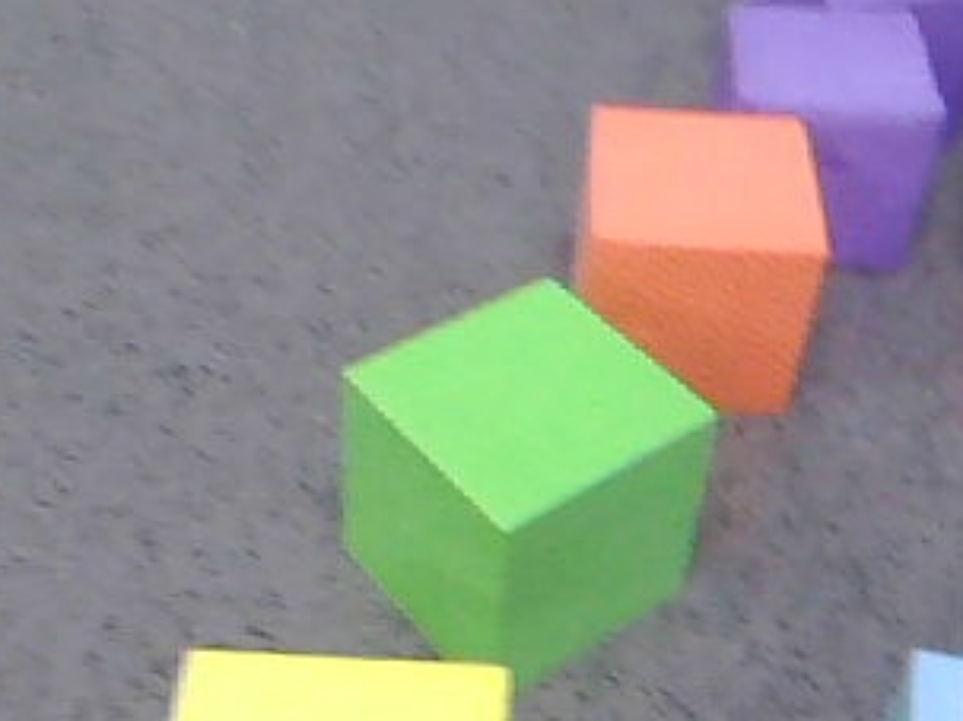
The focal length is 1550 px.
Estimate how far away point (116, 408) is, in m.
0.425
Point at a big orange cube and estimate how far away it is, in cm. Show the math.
Location: (700, 236)
Opposite edges: (580, 253), (825, 267)
Apparent size = sqrt((825 - 580)^2 + (267 - 253)^2) = 245 px
Real size ≈ 6.1 cm
Distance = focal length * real size / apparent size = 1550 * 6.1 / 245 = 38.6 cm
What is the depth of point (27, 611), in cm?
37.3
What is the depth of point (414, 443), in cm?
33.1
